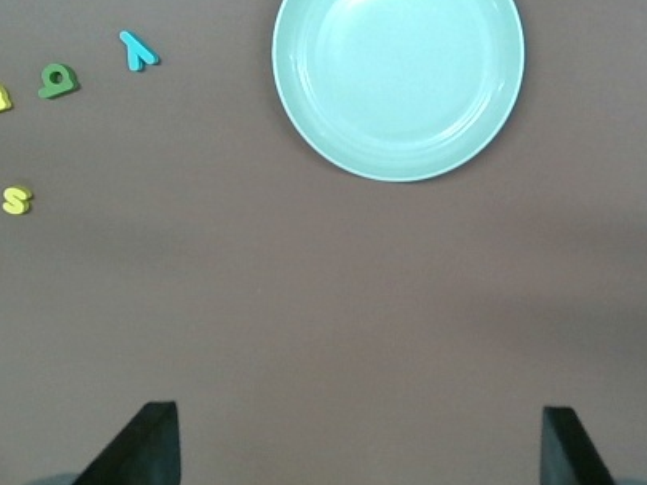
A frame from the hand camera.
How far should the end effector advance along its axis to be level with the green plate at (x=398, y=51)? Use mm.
359
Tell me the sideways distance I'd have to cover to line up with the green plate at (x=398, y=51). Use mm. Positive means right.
+8
